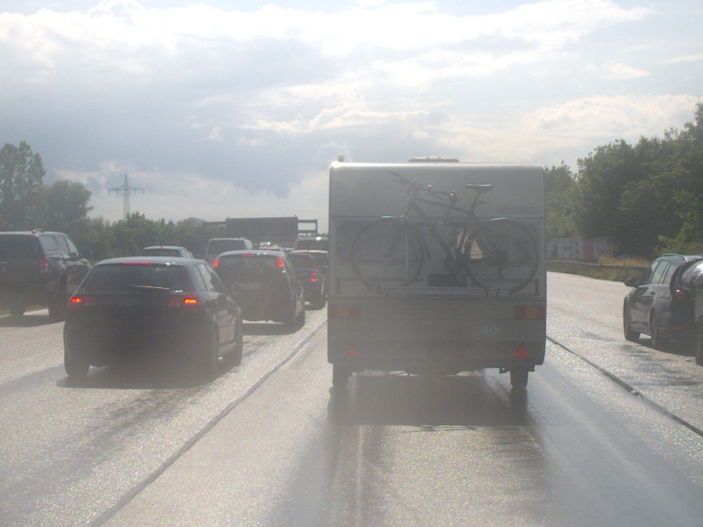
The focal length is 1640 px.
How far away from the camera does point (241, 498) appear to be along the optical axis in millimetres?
10026

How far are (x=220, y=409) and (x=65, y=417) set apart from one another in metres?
1.57

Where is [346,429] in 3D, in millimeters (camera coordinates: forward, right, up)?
(16059, -45, -1609)

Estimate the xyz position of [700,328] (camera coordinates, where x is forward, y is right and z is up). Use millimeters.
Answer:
(23403, 4950, -914)

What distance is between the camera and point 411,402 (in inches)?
632

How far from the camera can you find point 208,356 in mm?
18171

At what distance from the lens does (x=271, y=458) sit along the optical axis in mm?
11794

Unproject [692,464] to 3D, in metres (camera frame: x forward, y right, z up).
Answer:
(11.54, 2.39, -1.40)

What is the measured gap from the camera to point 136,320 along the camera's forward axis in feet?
59.8

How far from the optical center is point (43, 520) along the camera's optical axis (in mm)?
9136

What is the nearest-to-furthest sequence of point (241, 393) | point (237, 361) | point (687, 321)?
point (241, 393) < point (237, 361) < point (687, 321)

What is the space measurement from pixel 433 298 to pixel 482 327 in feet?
2.24

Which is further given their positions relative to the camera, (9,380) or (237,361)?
(237,361)

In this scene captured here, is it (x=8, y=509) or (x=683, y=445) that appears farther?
(x=683, y=445)

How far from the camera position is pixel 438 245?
623 inches

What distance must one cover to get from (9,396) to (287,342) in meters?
9.88

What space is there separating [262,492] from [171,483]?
711 mm

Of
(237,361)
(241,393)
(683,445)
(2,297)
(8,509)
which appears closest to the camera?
(8,509)

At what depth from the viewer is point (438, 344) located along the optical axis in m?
15.9

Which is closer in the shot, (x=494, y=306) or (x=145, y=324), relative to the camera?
(x=494, y=306)

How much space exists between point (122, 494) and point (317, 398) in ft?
22.3

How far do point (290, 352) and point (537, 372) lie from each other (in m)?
8.14

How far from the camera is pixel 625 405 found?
52.5 ft
